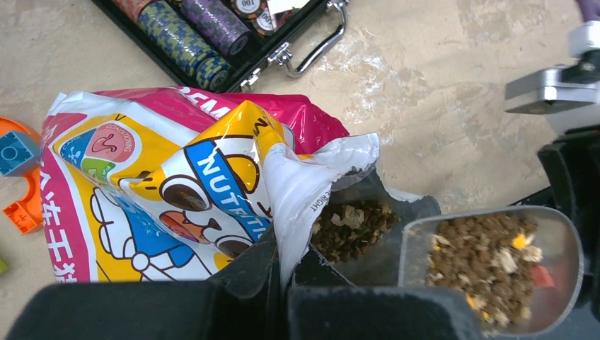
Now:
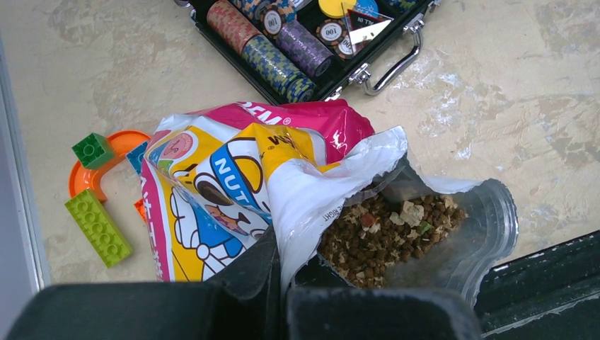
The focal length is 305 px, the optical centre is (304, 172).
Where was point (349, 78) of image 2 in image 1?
[268, 59]
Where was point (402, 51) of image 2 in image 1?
[327, 29]
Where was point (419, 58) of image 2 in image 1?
[344, 38]
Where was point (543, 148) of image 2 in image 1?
[457, 134]
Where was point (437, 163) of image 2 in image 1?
hidden
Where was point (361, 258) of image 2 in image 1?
hidden
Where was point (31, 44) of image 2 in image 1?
out of view
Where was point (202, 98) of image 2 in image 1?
[92, 76]
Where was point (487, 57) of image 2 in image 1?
[411, 41]
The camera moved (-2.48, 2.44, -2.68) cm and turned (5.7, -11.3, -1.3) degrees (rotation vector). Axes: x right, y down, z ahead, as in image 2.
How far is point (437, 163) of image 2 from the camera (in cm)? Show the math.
Same point in image 1: hidden, so can't triangulate
Depth: about 38.4 cm
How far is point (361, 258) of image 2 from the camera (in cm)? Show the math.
Same point in image 1: hidden, so can't triangulate
Depth: about 24.8 cm
